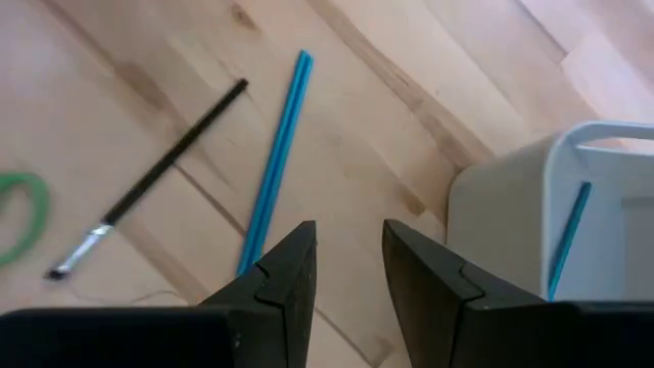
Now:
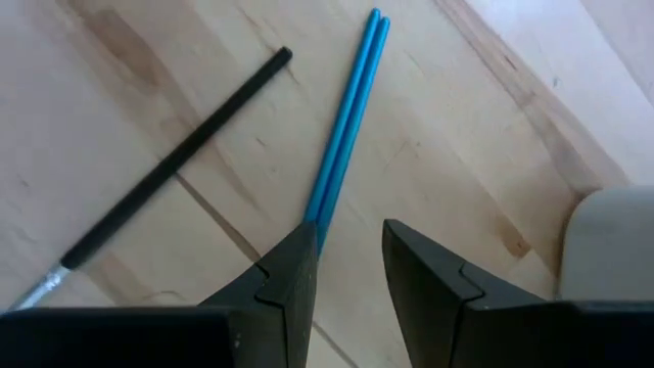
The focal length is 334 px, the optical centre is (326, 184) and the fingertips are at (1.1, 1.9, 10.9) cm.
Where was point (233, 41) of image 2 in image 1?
[209, 76]
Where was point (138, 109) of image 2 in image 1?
[149, 124]
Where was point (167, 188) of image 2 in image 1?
[168, 173]
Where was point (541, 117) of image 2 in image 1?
[428, 116]
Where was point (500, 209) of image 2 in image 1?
[402, 182]
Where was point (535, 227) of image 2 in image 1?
[429, 193]
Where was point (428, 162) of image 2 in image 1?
[347, 150]
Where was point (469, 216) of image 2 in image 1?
[379, 187]
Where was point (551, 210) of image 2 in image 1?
[439, 180]
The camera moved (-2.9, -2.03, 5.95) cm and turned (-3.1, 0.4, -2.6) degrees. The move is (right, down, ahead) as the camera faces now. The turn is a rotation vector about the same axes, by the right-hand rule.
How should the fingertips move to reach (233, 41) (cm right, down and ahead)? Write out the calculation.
In image 1: (209, 76)
Lens distortion: small
Corrected for the turn = (209, 76) rotated by (3.1, -0.4, 2.6) degrees = (210, 50)
Parallax in x = 210 − 233 = -23 px
Pixels from centre = 210 − 326 = -116 px
Depth = (focal length × move right − pixels from centre × move ahead) ÷ parallax = (334 × (-2.9) − (-116) × 5.95) ÷ (-23) = (-968.6 − (-690.2)) ÷ (-23) = -278.4 ÷ (-23) = 12.1 cm
Right of the camera = (x − centre x) × depth ÷ focal length = (233 − 326) × 12.1 ÷ 334 = -3.4 cm
Down from the camera = (y − centre y) × depth ÷ focal length = (41 − 184) × 12.1 ÷ 334 = -5.2 cm
Offset = (right, down, depth) − fingertips = (-3.4, -5.2, 12.1) − (1.1, 1.9, 10.9) = (-4.5, -7.1, 1.2) cm
If I closed now, would that point be between the fingertips? no
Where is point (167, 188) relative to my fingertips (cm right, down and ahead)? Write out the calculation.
In image 1: (168, 173)
Lens distortion: small
Corrected for the turn = (168, 173) rotated by (3.1, -0.4, 2.6) degrees = (166, 148)
Parallax in y = 148 − 188 = -40 px
Pixels from centre = 148 − 184 = -36 px
Depth = (focal length × move down − pixels from centre × move ahead) ÷ parallax = (334 × (-2.03) − (-36) × 5.95) ÷ (-40) = (-678.02 − (-214.2)) ÷ (-40) = -463.82 ÷ (-40) = 11.6 cm
Right of the camera = (x − centre x) × depth ÷ focal length = (167 − 326) × 11.6 ÷ 334 = -5.5 cm
Down from the camera = (y − centre y) × depth ÷ focal length = (188 − 184) × 11.6 ÷ 334 = 0.1 cm
Offset = (right, down, depth) − fingertips = (-5.5, 0.1, 11.6) − (1.1, 1.9, 10.9) = (-6.6, -1.8, 0.7) cm
If I closed now, would that point be between the fingertips? no
